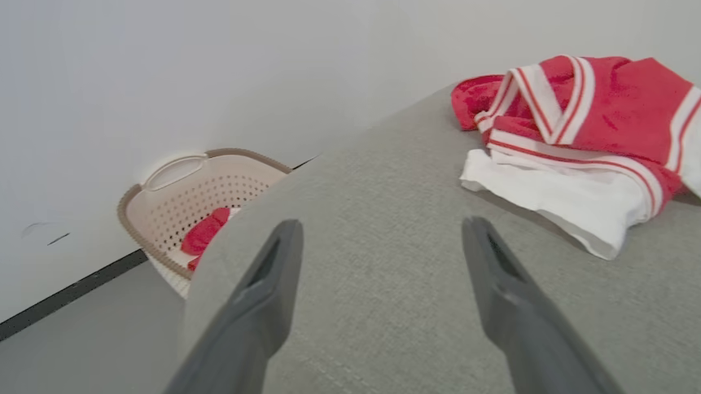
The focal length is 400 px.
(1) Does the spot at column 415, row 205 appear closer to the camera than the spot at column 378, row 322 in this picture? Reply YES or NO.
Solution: NO
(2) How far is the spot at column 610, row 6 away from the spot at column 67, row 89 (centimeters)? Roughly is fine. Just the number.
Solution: 79
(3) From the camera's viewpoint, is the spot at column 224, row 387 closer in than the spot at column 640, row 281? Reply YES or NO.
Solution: YES
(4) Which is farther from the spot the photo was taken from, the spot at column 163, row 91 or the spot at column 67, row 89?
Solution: spot at column 163, row 91
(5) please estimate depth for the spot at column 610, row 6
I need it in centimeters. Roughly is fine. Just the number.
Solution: 53
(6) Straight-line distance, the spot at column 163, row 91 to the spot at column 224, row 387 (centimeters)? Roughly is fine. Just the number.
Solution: 69
